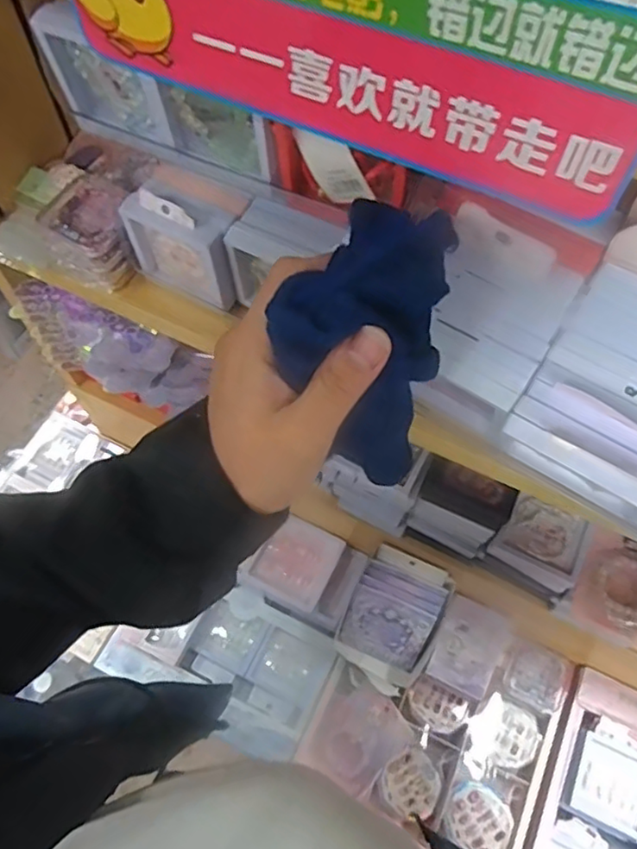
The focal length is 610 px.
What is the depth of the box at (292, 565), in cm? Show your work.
Edge pixels: (243, 562), (319, 600)
True size ≈ 12.0 cm
Size in pixels = √((319 − 243)² + (600 − 562)²) = 85 px
Distance from the camera = focal length × true size ÷ size in pixels = 610 × 12.0 ÷ 85 = 86.1 cm
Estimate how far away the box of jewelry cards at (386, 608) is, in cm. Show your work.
Edge pixels: (418, 559), (368, 675)
True size ≈ 16.9 cm
Size in pixels = √((418 − 368)² + (675 − 559)²) = 126 px
Distance from the camera = focal length × true size ÷ size in pixels = 610 × 16.9 ÷ 126 = 81.8 cm
